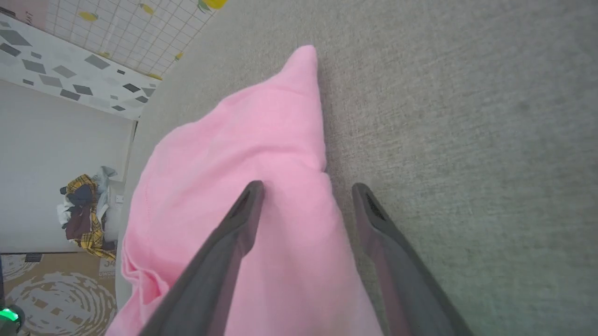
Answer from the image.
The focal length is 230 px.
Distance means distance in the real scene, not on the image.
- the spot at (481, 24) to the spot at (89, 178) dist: 1643 mm
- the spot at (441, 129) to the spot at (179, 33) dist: 1117 mm
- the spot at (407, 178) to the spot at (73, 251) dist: 1947 mm
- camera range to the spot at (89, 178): 1206 mm
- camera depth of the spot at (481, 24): 95 mm
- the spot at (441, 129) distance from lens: 100 mm
